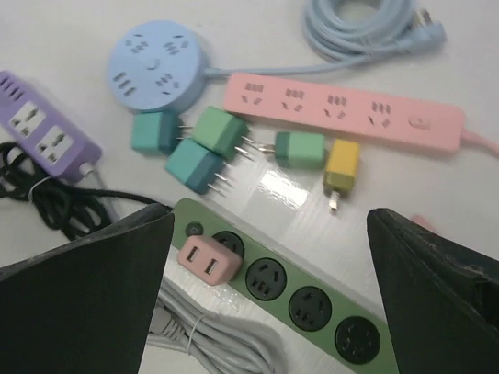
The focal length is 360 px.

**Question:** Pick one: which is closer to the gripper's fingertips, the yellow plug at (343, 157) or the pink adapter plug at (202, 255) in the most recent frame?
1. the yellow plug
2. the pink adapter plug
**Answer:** 2

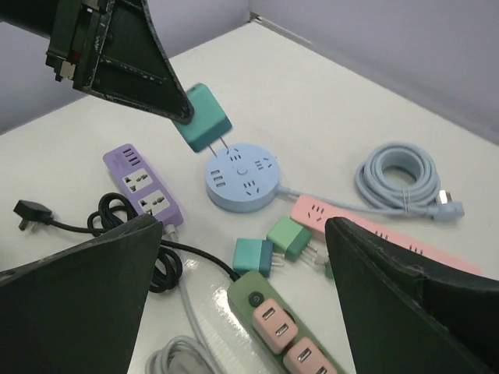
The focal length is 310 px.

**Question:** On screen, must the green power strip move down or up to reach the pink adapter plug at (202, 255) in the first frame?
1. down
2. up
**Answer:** 2

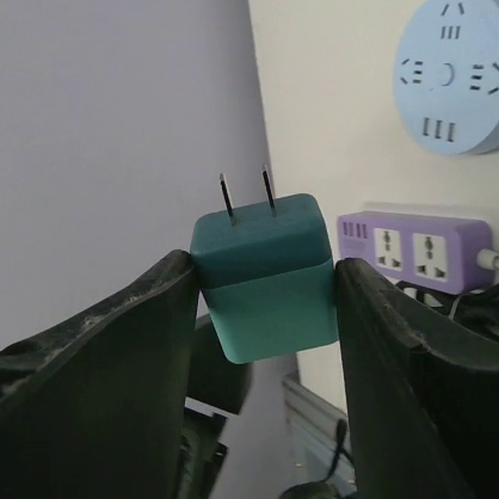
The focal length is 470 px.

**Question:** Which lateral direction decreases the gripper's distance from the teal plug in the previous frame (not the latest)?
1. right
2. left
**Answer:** 2

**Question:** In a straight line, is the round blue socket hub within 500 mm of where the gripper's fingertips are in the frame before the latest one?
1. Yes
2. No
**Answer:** 1

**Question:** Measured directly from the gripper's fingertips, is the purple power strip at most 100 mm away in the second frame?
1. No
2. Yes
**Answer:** 1

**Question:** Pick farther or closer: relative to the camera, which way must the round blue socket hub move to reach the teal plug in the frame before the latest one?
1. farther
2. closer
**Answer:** 2

